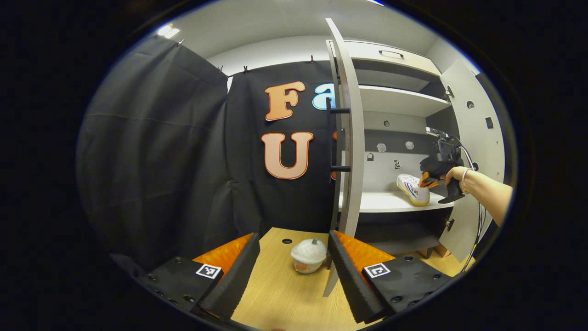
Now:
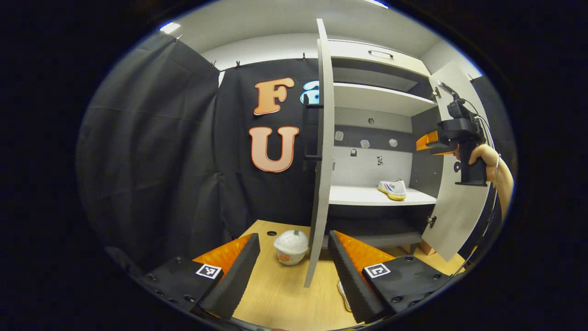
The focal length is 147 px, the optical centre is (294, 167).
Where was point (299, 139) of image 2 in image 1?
[313, 145]
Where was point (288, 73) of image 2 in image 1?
[298, 76]
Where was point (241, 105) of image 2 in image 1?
[252, 111]
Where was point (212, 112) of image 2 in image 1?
[222, 119]
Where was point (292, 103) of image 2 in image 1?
[304, 107]
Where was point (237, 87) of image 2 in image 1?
[247, 92]
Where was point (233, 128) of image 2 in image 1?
[245, 135]
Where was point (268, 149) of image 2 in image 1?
[282, 156]
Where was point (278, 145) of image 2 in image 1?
[292, 151]
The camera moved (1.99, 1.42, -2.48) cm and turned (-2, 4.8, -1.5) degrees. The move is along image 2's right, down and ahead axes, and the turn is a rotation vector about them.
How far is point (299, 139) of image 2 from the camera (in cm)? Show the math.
Match in image 1: (313, 145)
Lens distortion: small
With the camera's turn undone = (313, 145) rotated by (2, -4.8, 1.5) degrees = (301, 140)
Parallax in x = 301 − 299 = 2 px, too small to triangulate
Depth ≈ 95.8 cm
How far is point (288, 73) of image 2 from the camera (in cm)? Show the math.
Match in image 1: (298, 76)
Lens distortion: too large to triangulate
Depth ≈ 97.0 cm
